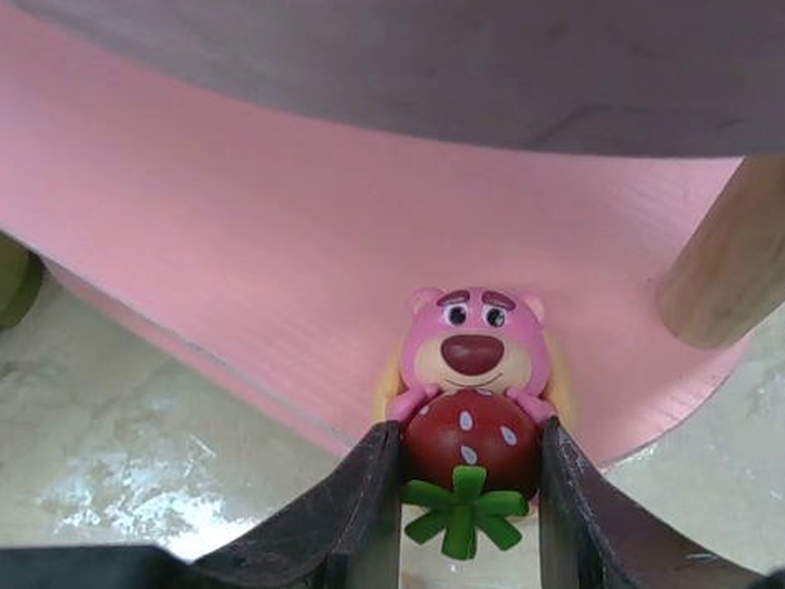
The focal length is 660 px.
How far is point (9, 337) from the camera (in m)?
0.393
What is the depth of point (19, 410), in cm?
37.9
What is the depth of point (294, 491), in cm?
36.9
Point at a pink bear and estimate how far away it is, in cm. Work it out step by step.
Position in the image: (477, 337)
Edge pixels: (401, 355), (554, 357)
Span in the image = sqrt((554 - 401)^2 + (357 - 355)^2) = 153 px
Actual span ≈ 3.6 cm
Distance from the camera = focal length * actual span / span in the image = 660 * 3.6 / 153 = 15.5 cm
